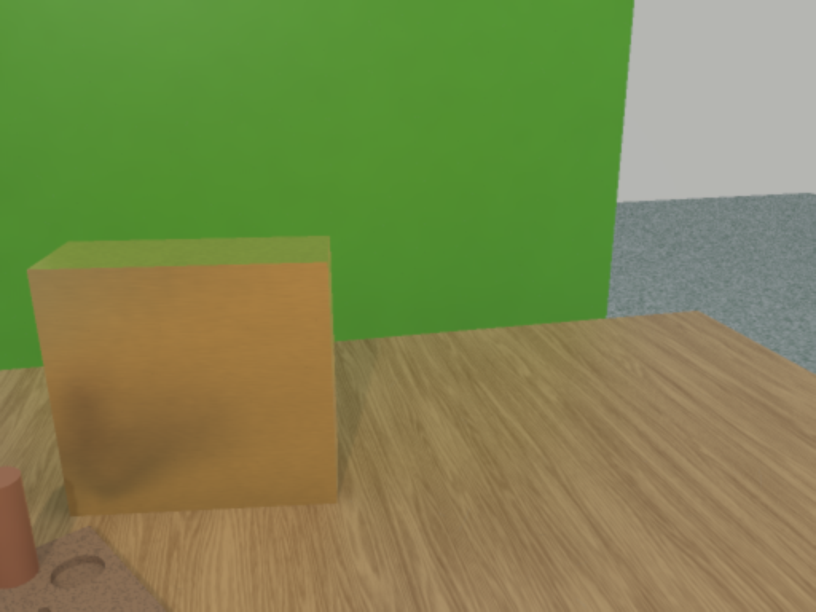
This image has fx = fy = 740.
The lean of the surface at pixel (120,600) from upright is 90 degrees.
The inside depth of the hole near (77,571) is 6 millimeters.
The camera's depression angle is 19 degrees.
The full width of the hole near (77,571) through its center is 32 millimeters.
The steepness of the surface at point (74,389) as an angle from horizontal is 90 degrees.
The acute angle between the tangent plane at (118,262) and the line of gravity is 88 degrees.
